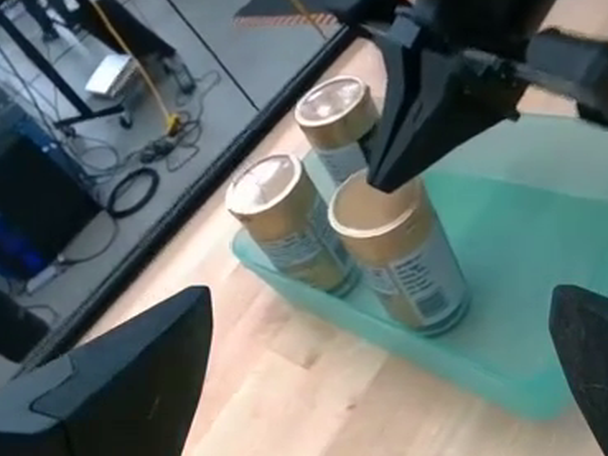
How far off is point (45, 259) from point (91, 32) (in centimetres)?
140.4

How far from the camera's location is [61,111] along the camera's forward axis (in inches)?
126.14

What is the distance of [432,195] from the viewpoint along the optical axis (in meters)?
0.45

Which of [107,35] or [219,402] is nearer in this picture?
[219,402]

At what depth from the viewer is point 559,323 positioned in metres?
0.10

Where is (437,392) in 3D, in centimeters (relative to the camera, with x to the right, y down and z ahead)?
(8.4, 10.4, 33.4)

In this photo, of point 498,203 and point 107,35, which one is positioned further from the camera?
point 107,35

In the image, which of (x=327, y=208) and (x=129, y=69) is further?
(x=129, y=69)

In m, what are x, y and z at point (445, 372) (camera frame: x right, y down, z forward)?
(0.087, 0.089, 0.325)

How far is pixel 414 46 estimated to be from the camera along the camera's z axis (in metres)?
0.27

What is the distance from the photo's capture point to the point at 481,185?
1.410ft

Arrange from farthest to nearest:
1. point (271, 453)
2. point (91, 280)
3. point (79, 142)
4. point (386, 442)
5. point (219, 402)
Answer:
point (79, 142), point (91, 280), point (219, 402), point (271, 453), point (386, 442)

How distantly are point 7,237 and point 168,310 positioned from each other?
2500 millimetres

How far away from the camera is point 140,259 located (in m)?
0.56

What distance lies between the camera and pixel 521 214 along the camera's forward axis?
1.288 ft

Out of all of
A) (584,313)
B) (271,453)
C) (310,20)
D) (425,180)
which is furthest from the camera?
(310,20)

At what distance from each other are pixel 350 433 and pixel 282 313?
123 mm

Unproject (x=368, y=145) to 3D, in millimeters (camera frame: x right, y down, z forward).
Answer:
(49, -62, 400)

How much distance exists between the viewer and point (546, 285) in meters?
0.35

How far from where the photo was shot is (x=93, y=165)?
9.484ft

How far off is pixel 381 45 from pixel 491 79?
0.212ft

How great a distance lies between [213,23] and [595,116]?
11.813 ft

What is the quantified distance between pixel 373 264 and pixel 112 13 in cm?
308.2
